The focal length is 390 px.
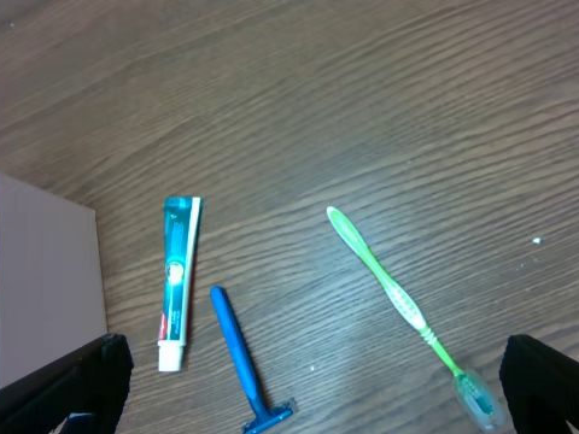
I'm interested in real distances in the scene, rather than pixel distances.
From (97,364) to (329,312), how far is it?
236 millimetres

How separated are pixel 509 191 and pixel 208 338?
0.268m

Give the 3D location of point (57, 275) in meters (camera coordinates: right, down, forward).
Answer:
(-0.181, 0.046, 0.314)

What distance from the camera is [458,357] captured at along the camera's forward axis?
273mm

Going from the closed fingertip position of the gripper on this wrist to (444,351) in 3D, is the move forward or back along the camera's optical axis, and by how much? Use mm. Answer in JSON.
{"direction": "forward", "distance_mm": 179}

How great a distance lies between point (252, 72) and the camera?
15.40 inches

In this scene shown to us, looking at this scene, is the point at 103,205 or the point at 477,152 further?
the point at 103,205

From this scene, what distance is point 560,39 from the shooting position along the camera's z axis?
0.322m

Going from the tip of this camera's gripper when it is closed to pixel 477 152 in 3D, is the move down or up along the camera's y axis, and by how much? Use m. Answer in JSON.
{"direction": "up", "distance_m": 0.087}

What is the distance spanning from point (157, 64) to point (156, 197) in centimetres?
15.4

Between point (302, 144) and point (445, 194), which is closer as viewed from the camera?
point (445, 194)

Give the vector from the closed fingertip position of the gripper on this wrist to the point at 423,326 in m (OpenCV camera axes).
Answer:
(0.092, 0.044, 0.182)

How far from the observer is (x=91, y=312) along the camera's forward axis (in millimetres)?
336

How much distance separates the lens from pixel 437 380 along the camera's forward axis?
27.2 cm

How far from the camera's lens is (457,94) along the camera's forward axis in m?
0.331

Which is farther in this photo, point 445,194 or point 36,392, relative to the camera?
point 445,194

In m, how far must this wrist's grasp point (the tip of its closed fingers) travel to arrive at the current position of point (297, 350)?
0.219

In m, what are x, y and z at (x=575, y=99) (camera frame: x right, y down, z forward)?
(0.234, -0.096, 0.304)

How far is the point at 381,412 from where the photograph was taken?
0.904 feet

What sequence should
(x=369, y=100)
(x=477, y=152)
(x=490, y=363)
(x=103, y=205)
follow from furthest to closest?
(x=103, y=205) > (x=369, y=100) > (x=477, y=152) > (x=490, y=363)

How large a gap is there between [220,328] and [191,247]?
7.3 centimetres

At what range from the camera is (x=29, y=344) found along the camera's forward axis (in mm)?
269

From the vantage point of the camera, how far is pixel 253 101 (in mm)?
381

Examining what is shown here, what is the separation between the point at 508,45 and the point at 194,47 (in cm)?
30.8

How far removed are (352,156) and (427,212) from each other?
0.264 ft

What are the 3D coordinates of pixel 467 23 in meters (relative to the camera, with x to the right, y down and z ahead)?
(0.164, -0.178, 0.348)

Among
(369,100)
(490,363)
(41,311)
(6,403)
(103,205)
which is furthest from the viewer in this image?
(103,205)
